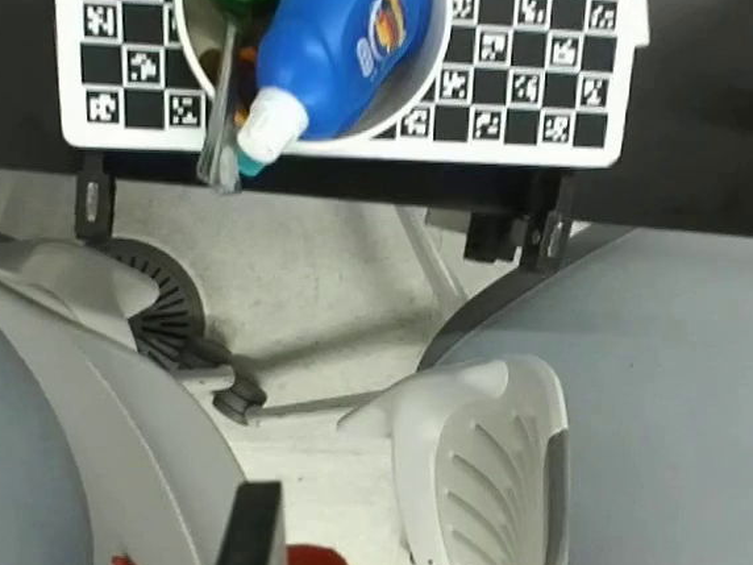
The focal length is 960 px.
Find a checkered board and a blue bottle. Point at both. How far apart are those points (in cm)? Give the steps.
Checkered board: at (523, 100), depth ≈ 49.8 cm
Blue bottle: at (348, 28), depth ≈ 41.2 cm
Difference in the image plane ≈ 8.8 cm
Depth difference = 49.8 - 41.2 = 8.6 cm
Distance = √(difference in the image plane² + depth difference²) = √(8.8² + 8.6²) = 12.3 cm
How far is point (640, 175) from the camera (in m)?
0.589
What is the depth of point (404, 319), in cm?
137.1
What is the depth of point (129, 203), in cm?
125.5
